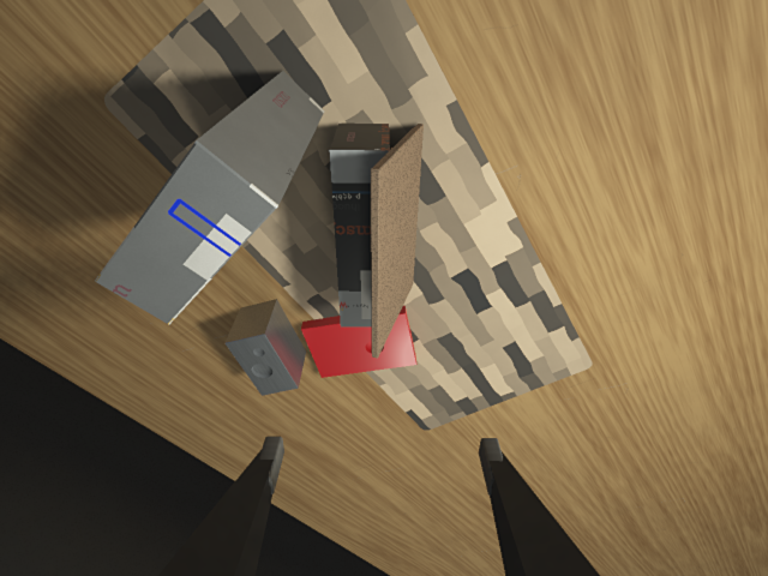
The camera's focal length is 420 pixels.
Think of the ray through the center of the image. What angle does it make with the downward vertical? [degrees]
36°

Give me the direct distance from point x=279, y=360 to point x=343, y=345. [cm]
6.7 cm

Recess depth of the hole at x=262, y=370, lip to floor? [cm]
0.4 cm

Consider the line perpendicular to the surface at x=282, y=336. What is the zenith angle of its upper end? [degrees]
90°

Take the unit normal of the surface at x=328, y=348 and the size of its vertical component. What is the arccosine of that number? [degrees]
0°

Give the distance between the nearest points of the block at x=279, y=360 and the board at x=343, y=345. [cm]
0.9 cm

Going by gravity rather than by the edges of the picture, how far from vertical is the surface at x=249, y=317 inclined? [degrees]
0°

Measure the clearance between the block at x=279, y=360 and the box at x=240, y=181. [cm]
10.5 cm

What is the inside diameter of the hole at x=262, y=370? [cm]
1.9 cm

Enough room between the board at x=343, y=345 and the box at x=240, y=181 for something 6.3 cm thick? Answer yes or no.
yes

